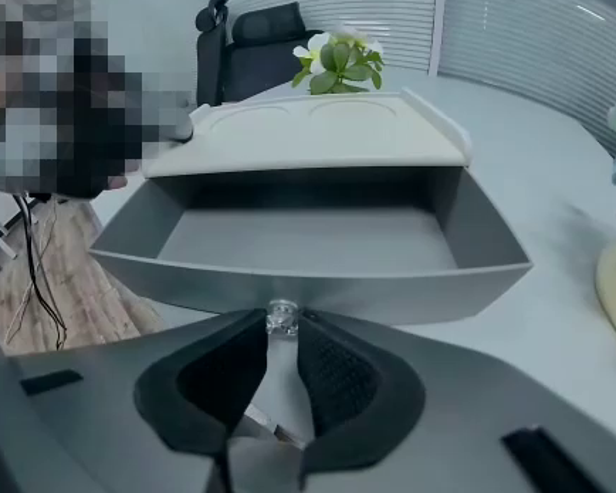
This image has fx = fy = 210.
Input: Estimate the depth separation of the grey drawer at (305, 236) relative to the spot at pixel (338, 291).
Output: Something like 2.2 inches.
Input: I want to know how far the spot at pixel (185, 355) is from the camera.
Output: Somewhere near 2.4 inches.
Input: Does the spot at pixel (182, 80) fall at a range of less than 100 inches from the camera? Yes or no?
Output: yes
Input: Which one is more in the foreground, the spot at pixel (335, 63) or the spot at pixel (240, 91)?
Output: The spot at pixel (335, 63) is closer to the camera.
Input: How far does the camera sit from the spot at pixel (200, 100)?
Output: About 36.9 inches from the camera.
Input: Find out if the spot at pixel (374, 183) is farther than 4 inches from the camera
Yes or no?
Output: yes
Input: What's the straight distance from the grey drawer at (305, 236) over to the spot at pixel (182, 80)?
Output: That's roughly 76.0 inches.
